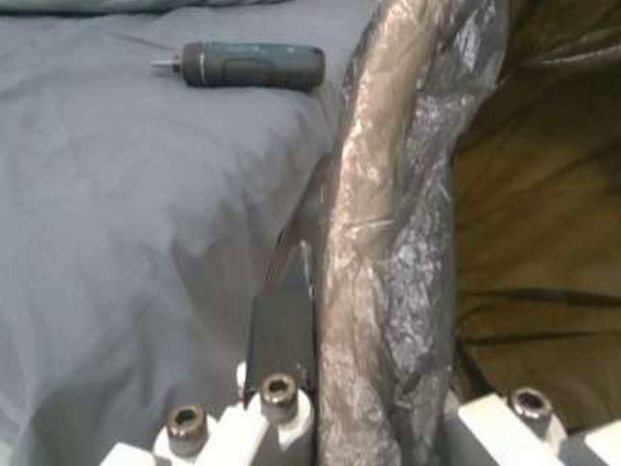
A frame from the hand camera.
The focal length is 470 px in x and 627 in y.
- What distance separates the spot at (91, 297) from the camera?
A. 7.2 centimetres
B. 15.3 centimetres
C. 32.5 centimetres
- C
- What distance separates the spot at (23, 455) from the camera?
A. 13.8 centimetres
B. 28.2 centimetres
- B
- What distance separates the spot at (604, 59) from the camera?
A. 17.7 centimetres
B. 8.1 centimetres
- A
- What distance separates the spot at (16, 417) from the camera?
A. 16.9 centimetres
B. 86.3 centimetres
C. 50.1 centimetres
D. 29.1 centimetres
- D
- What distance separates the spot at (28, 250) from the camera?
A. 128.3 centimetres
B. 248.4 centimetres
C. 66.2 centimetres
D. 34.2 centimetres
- D
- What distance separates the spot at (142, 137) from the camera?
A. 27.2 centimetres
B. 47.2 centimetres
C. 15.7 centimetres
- B
